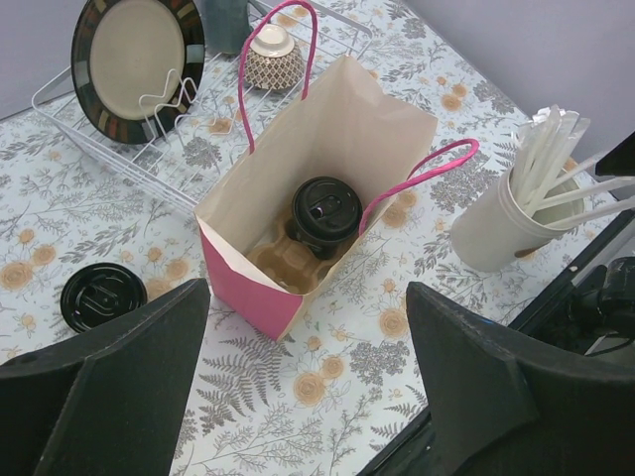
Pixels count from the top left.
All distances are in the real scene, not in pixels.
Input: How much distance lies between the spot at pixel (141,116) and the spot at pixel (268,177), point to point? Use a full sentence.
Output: Going straight from the spot at pixel (141,116) to the spot at pixel (268,177) covers 11.3 in.
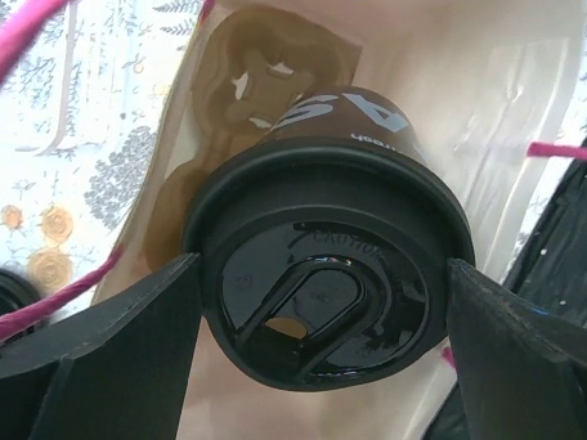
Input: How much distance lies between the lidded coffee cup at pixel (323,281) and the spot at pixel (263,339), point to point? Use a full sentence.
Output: Going straight from the lidded coffee cup at pixel (323,281) to the spot at pixel (263,339) covers 1.1 in.
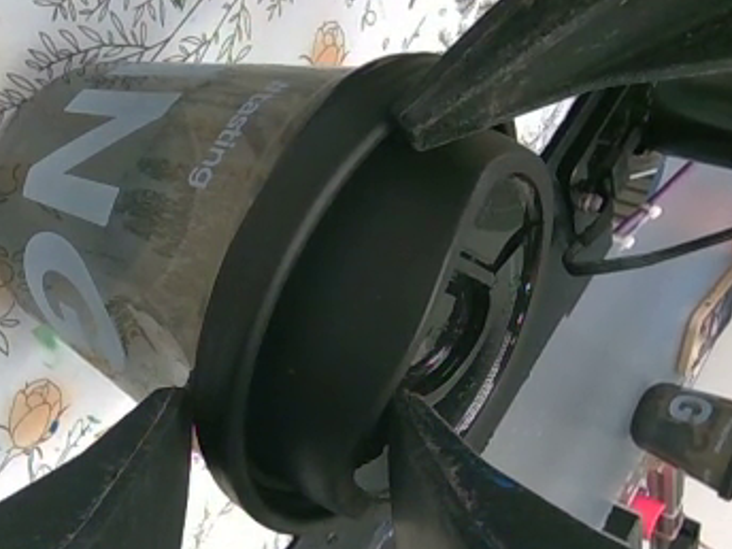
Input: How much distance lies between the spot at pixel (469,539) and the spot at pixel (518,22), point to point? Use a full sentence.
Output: Going straight from the spot at pixel (469,539) to the spot at pixel (518,22) covers 2.5 in.
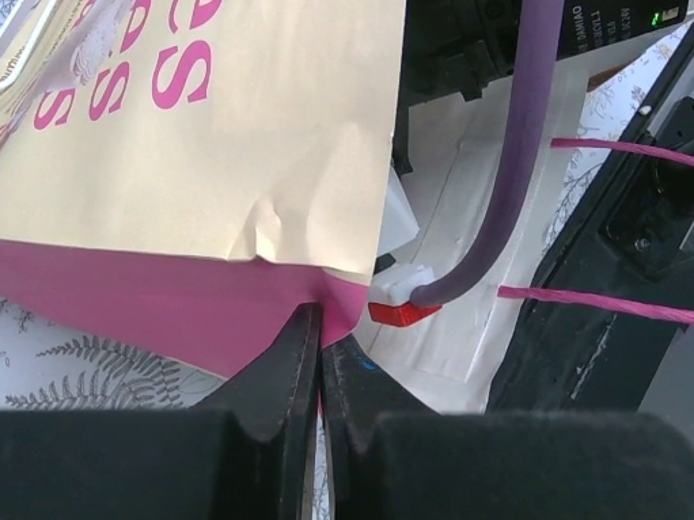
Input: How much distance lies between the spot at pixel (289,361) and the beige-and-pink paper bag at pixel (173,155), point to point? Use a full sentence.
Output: Going straight from the spot at pixel (289,361) to the beige-and-pink paper bag at pixel (173,155) covers 2.7 in.
